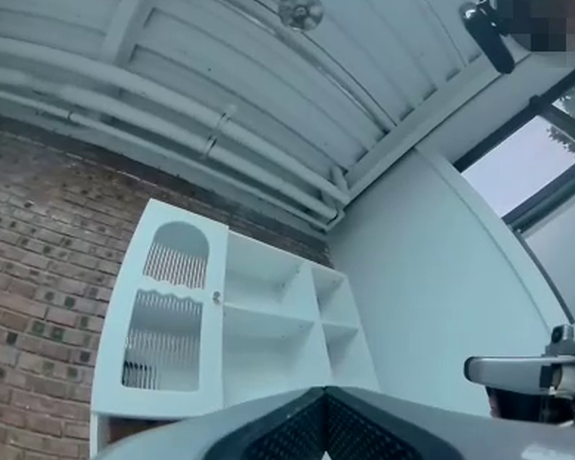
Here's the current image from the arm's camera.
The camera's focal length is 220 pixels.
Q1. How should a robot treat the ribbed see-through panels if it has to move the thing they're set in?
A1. Gently, without pressing on the panels.

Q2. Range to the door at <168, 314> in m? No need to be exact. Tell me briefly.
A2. Estimated at 0.65 m.

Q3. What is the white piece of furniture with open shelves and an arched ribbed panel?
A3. It is a white cabinet with open shelves and a door with ribbed, see-through panels.

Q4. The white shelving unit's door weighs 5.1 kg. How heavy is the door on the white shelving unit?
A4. 5.1 kg

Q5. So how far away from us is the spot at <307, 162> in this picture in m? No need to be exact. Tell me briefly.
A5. The depth is 1.81 m.

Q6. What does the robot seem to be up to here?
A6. Possibly opening or reaching into a cabinet; it's not certain.

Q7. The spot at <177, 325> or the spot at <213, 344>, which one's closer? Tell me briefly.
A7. Looks like the spot at <213, 344>.

